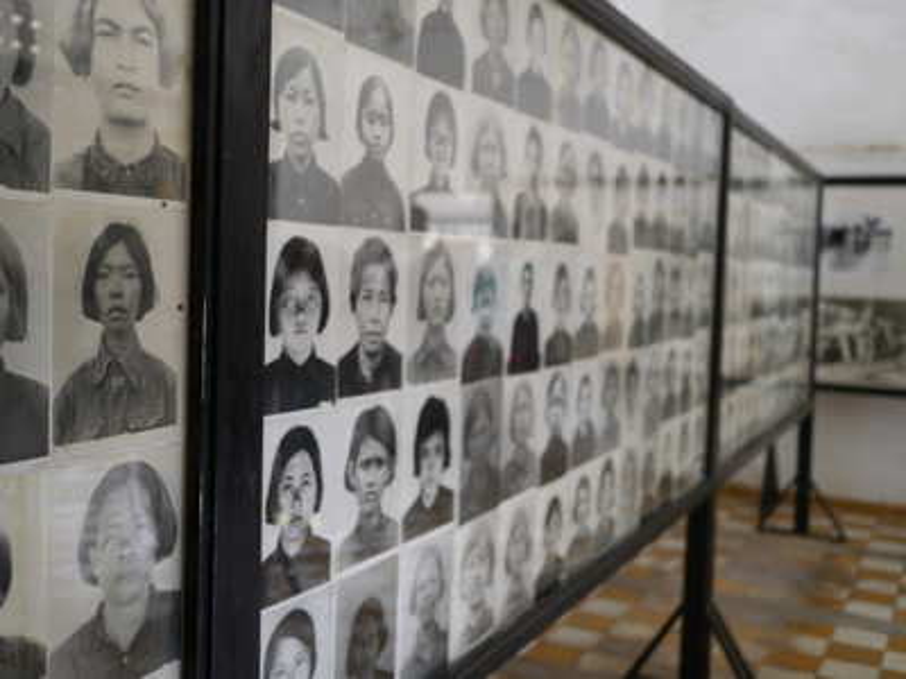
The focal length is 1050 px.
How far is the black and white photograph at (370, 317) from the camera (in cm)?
153.8
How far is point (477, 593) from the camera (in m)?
1.954
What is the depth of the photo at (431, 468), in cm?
176.2
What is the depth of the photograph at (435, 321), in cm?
171.7
